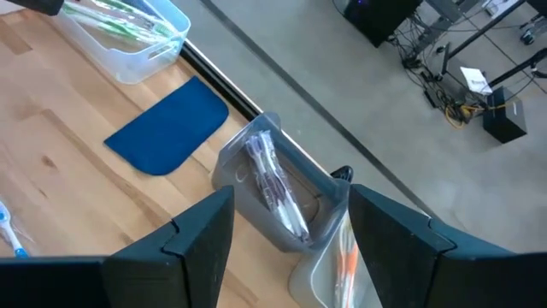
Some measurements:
What is the distance between the camera and the spot at pixel 286,69? Measure in millimetres. No need to be exact. The range from the camera to the spot at pixel 286,69 is 1915 mm.
At what distance from the camera does the spot at pixel 343,198 appear? Measure in millimetres. No need to be exact. The depth of the spot at pixel 343,198 is 475 mm.
The spot at pixel 485,62 from the spot at pixel 395,274, distance? Measure in millimetres. No need to be exact. As the crow flies, the spot at pixel 485,62 to the spot at pixel 395,274 is 4003 mm.
How far off is the spot at pixel 367,245 from whoever took this picture? Measure in millimetres. No need to be exact. The spot at pixel 367,245 sits 93 mm from the camera.
Would the spot at pixel 395,274 be farther from the viewpoint than the spot at pixel 491,127? no
Who is nearer to the camera, the spot at pixel 485,62 or the spot at pixel 238,285? From the camera's viewpoint, the closer of the spot at pixel 485,62 and the spot at pixel 238,285 is the spot at pixel 238,285.
Give the 3D distance separating the spot at pixel 238,285 and the spot at pixel 286,69. Measure in millimetres. No need to be exact. distance from the spot at pixel 238,285 to the spot at pixel 286,69 is roughly 1709 mm
